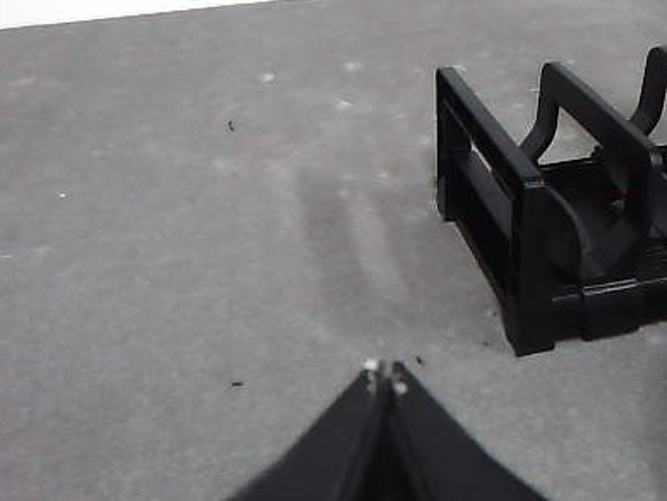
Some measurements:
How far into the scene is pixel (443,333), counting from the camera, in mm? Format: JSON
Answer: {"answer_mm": 326}
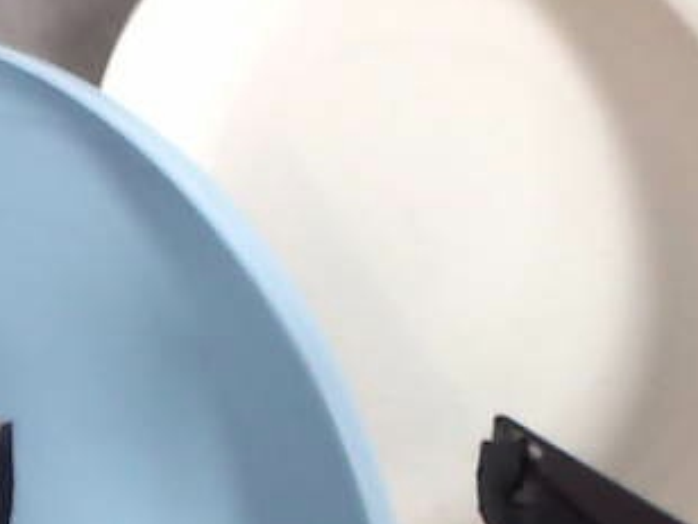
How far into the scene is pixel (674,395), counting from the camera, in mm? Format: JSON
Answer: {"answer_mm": 251}
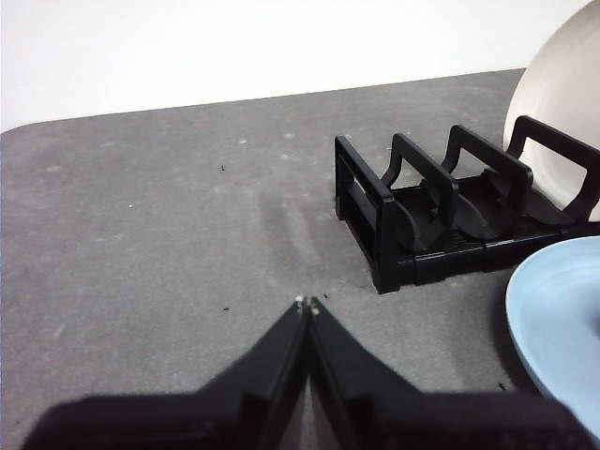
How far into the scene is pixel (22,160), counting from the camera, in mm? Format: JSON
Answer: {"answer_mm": 566}
